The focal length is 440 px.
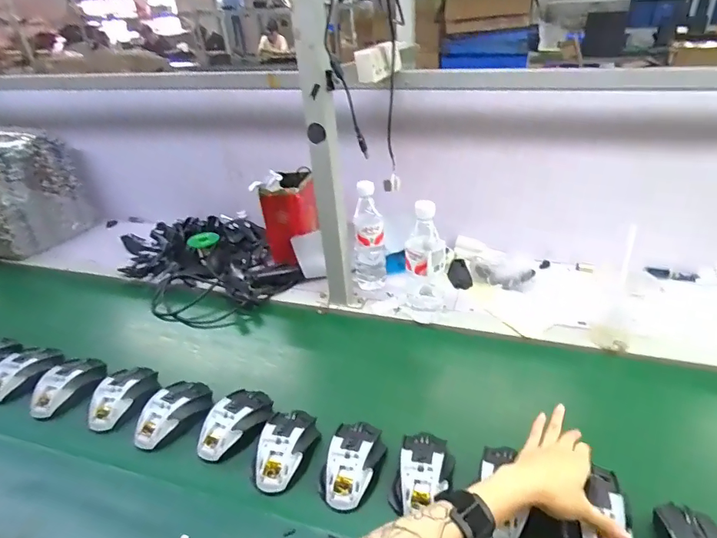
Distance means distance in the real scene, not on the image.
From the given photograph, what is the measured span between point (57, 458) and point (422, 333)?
625 mm

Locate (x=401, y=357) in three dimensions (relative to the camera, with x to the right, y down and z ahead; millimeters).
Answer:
(91, 182, 892)

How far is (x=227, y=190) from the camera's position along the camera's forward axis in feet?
5.32

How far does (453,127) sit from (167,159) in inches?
43.13

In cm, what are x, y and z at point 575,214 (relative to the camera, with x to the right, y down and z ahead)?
(47.2, -11.8, 91.5)

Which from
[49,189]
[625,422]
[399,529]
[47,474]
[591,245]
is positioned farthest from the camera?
[49,189]

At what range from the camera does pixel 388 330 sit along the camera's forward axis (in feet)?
2.93

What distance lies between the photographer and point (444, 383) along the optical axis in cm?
89.3

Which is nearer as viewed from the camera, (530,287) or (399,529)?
(399,529)

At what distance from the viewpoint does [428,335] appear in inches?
35.50

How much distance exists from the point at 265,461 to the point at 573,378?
0.61 meters

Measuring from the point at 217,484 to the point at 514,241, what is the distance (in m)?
0.75

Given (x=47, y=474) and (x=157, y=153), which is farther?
(x=157, y=153)

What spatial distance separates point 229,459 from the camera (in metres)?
0.59

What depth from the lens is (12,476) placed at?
24.46 inches

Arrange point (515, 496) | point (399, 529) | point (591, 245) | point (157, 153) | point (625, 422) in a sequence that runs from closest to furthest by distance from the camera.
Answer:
point (399, 529) → point (515, 496) → point (625, 422) → point (591, 245) → point (157, 153)

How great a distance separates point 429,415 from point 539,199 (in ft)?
1.71

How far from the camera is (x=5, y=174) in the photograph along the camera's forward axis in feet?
3.52

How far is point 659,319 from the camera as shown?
2.478 ft

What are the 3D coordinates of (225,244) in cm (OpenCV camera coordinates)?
(-32.6, -6.0, 110.8)

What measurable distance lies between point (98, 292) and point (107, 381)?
565 millimetres

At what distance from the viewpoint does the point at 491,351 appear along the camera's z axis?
893mm

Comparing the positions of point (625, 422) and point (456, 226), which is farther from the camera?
point (456, 226)
